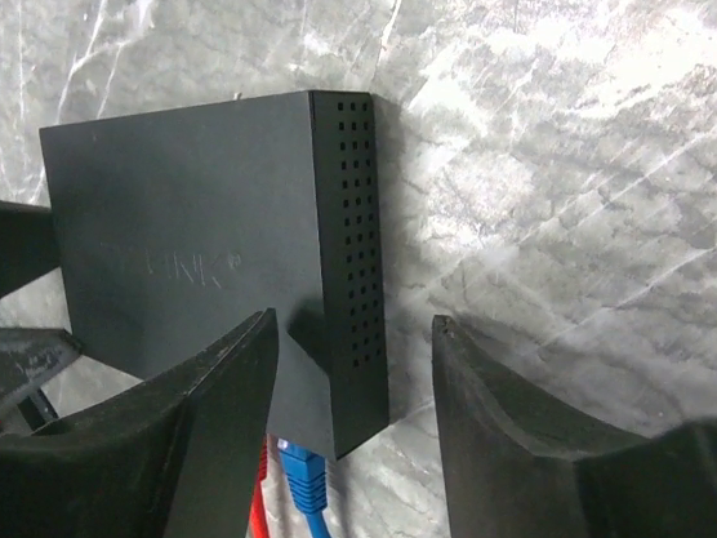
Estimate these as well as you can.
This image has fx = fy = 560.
Who's closer to the camera, pixel (620, 226) or pixel (421, 413)?
1) pixel (421, 413) 2) pixel (620, 226)
2) pixel (620, 226)
distance from camera to pixel (152, 93)?
1) 13.8 centimeters 2) 21.9 centimeters
2) 21.9 centimeters
Tell me the distance from the viewpoint to pixel (200, 356).
1) 6.5 centimeters 2) 11.1 centimeters 3) 3.9 centimeters
2) 11.1 centimeters
How far off is pixel (620, 226) from pixel (228, 351)?
1) 15.4 centimeters 2) 8.6 centimeters
2) 8.6 centimeters
Distance of pixel (303, 133) from the lens?
1) 13.8 centimeters 2) 4.8 centimeters 3) 2.9 centimeters 4) 8.2 centimeters
1) 13.8 centimeters
